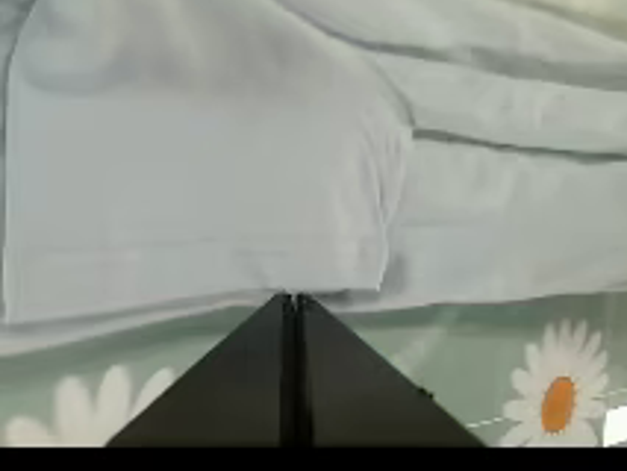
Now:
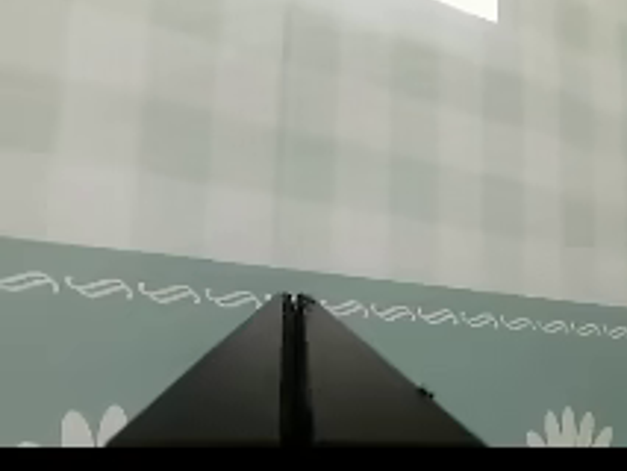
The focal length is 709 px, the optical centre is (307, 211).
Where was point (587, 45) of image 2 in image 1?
out of view
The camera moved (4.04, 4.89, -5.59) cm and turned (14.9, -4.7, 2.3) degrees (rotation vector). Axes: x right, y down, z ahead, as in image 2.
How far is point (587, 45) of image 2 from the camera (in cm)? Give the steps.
In image 1: out of view, so can't triangulate
Estimated depth ≈ 54.5 cm
